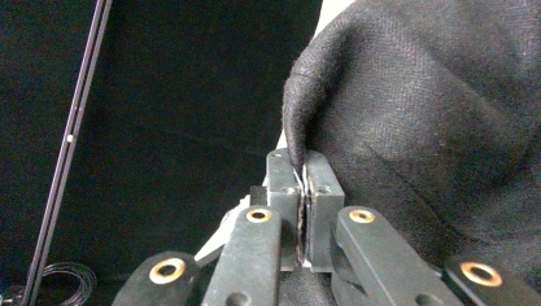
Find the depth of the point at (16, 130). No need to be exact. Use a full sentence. The depth of the point at (16, 130) is 0.93 metres.
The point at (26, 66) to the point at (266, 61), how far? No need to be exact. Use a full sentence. The actual distance between the point at (26, 66) and the point at (266, 61) is close to 0.86 metres.
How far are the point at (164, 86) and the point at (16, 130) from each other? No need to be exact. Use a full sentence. The actual distance between the point at (164, 86) and the point at (16, 130) is close to 0.50 metres.
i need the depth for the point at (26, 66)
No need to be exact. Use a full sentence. From the lens, the point at (26, 66) is about 0.89 metres away.
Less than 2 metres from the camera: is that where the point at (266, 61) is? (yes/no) Yes
